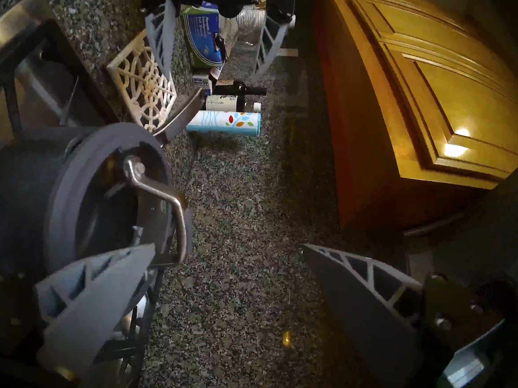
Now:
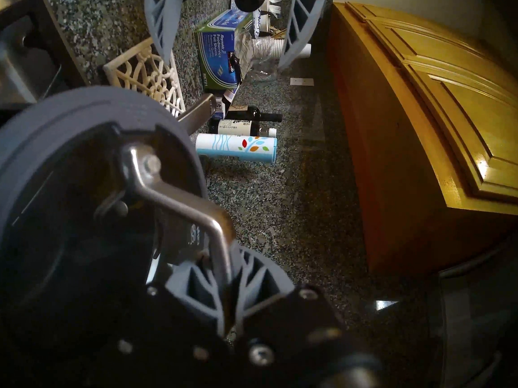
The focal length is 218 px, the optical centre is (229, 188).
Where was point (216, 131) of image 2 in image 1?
[205, 107]
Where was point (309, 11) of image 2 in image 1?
[274, 38]
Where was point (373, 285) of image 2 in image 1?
[343, 241]
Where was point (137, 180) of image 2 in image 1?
moved
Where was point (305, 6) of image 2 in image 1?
[270, 34]
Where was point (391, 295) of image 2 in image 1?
[359, 250]
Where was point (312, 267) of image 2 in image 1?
[292, 227]
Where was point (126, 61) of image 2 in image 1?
[125, 59]
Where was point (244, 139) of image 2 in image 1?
[231, 115]
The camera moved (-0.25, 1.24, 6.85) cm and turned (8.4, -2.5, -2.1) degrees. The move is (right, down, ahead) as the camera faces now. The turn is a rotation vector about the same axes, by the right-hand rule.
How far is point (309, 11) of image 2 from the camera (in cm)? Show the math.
Match in image 1: (274, 38)
Lens distortion: too large to triangulate
Depth ~ 12.7 cm
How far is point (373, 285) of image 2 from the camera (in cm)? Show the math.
Match in image 1: (343, 241)
Lens distortion: too large to triangulate
Depth ~ 44.7 cm
